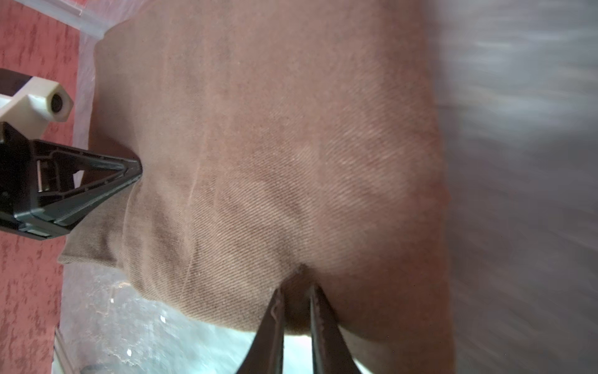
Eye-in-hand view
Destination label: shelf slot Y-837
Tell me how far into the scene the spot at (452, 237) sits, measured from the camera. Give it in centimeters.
7.9

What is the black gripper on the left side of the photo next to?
It is next to the brown cloth.

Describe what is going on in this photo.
A piece of brown woven cloth lies over a shiny, pale grey surface, with a patch of red at the left side. Dark gripper fingers reach in at the bottom edge, and another black and white robot gripper is at the left by the cloth.

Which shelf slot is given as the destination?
Y-837

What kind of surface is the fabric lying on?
A shiny, pale grey surface

